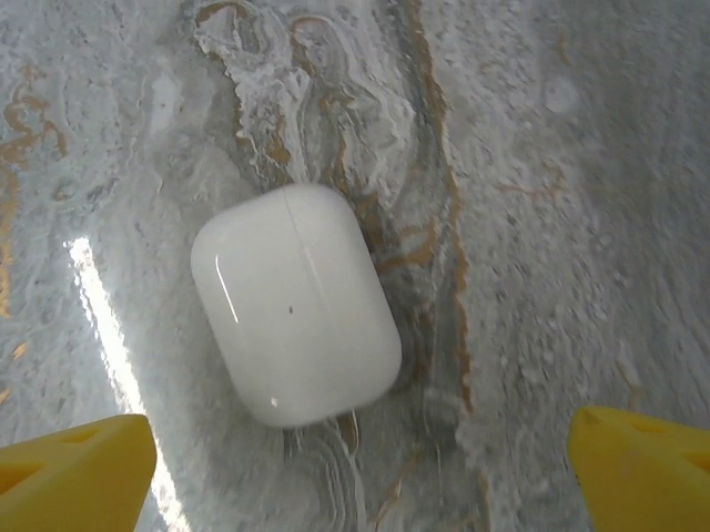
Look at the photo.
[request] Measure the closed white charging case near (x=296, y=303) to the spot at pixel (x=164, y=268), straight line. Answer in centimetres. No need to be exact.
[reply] 5 centimetres.
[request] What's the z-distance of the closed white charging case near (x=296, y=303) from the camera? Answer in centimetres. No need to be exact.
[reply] 11 centimetres.
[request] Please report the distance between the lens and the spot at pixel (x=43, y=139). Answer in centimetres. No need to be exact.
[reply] 12 centimetres.
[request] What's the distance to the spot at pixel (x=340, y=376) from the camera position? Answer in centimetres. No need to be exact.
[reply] 11 centimetres.
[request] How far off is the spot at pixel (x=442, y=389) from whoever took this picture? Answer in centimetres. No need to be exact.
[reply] 13 centimetres.
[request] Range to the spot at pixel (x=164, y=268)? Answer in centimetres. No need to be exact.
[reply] 12 centimetres.
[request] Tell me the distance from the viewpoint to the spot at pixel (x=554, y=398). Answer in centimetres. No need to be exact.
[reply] 13 centimetres.
